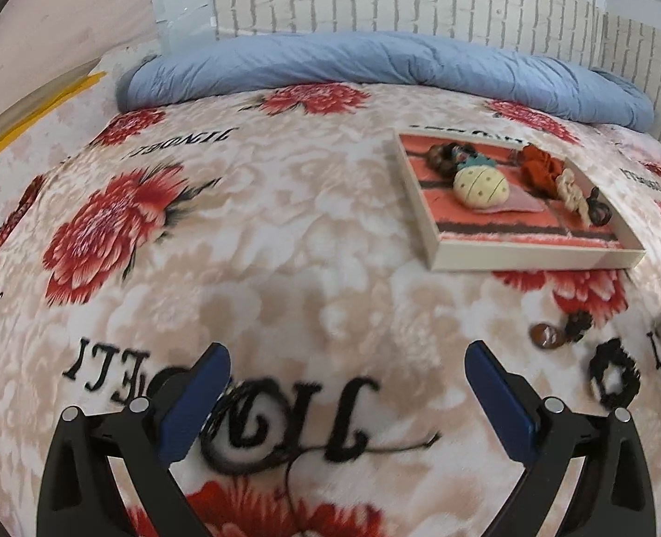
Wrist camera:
Check whether the distance from the camera to point (481, 386) exceeds 8 inches.
1: No
2: Yes
1
What depth does the camera see point (353, 459) at?
1: 6 inches
2: 10 inches
3: 19 inches
1
Which object has the greater depth, point (154, 254) or point (229, 299)?
1: point (154, 254)
2: point (229, 299)
1
